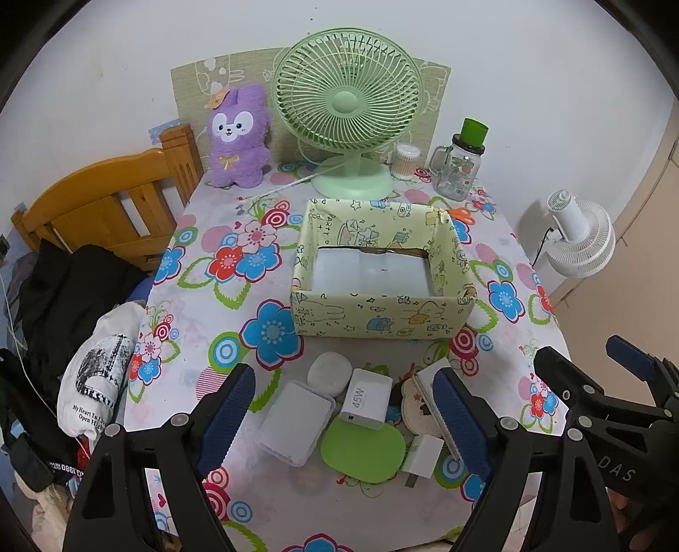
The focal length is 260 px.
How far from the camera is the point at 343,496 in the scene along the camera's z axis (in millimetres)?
222

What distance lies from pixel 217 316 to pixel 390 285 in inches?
9.77

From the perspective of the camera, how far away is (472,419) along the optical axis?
7.3 centimetres

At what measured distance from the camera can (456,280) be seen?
0.962 feet

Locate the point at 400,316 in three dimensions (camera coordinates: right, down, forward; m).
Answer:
(0.061, 0.021, 0.269)

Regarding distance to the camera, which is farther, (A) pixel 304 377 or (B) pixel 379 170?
(B) pixel 379 170

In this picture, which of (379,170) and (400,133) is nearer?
(400,133)

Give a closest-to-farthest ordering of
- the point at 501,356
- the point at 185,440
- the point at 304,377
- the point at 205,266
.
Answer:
the point at 185,440
the point at 304,377
the point at 501,356
the point at 205,266

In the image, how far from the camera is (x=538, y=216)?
73.2cm

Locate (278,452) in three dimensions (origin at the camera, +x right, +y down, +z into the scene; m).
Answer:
(-0.063, 0.155, 0.221)

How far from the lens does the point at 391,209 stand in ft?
1.092

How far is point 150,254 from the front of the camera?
686mm

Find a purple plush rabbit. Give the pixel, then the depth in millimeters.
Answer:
(240, 136), 403 millimeters

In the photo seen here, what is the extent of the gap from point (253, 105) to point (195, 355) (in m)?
0.452

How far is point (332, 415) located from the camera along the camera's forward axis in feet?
0.897

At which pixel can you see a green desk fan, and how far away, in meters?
(348, 106), 0.281 meters

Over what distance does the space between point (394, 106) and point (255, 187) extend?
1.086ft

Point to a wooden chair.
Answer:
[102,212]

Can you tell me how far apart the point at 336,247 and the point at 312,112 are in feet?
0.688

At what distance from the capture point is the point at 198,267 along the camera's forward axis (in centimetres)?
37.2
